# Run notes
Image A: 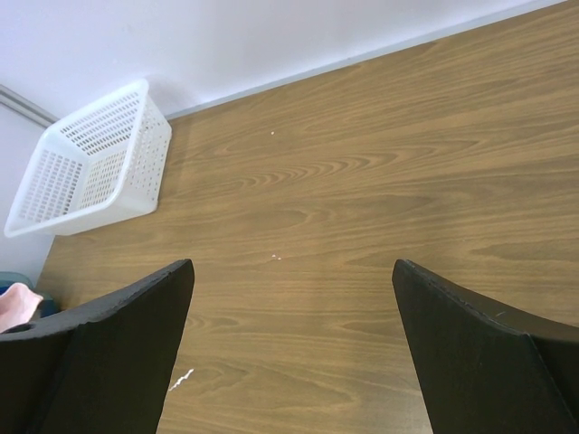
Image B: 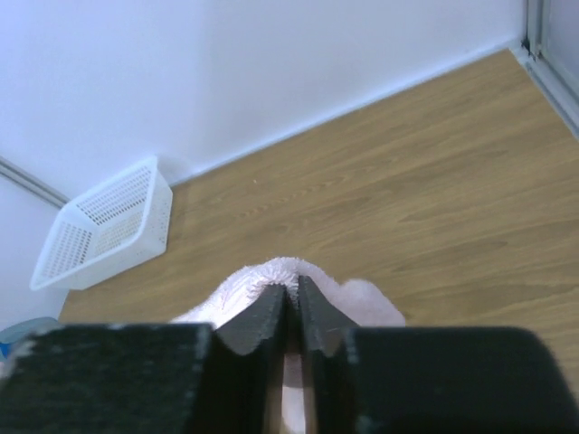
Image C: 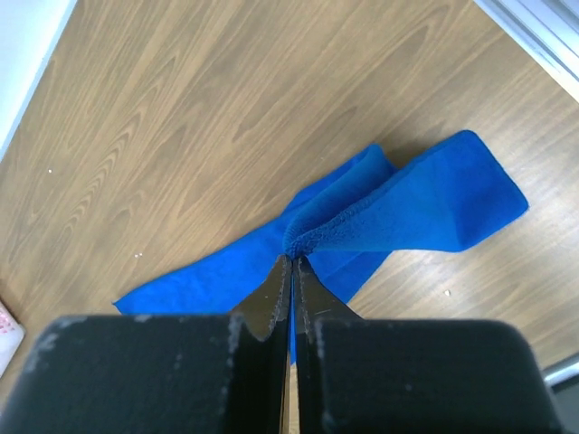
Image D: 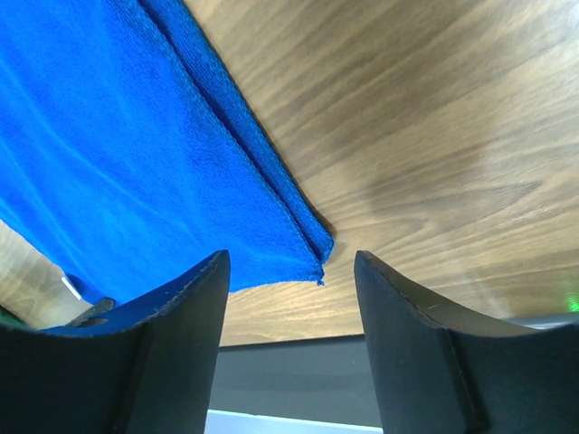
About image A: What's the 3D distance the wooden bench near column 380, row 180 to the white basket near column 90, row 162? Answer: 70.4 centimetres
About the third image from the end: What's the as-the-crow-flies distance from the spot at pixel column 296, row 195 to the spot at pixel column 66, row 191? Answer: 73.1 centimetres
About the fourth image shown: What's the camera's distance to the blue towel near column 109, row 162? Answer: 22.1 centimetres
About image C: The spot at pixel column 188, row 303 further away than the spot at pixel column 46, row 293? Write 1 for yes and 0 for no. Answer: 0
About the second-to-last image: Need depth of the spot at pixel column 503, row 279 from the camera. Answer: 36.1 centimetres
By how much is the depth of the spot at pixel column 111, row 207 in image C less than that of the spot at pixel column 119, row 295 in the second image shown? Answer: 24.1 centimetres
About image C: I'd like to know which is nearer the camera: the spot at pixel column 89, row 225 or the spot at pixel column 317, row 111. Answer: the spot at pixel column 317, row 111
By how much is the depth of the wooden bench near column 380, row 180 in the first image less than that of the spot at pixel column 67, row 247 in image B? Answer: 42.4 centimetres
